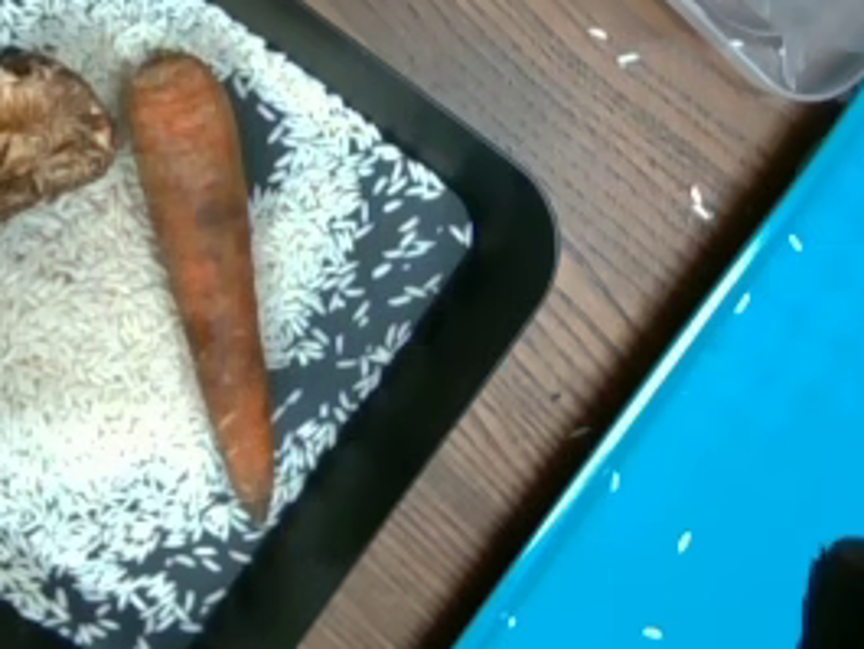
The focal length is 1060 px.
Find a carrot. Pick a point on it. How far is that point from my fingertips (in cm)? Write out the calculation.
Where the fingertips would meet: pixel (292, 580), depth ≈ 9.5 cm
Carrot: pixel (180, 115), depth ≈ 26.1 cm
Forward = object depth - fingertip depth = 26.1 - 9.5 = 16.6 cm
Right of the fingertips ≈ -2.9 cm
Down from the fingertips ≈ -5.6 cm
Distance = sqrt(forward^2 + right^2 + down^2) = sqrt(16.6^2 + (-2.9)^2 + (-5.6)^2) = 17.8 cm
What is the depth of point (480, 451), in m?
0.311
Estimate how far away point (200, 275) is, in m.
0.267
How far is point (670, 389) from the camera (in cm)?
31.5
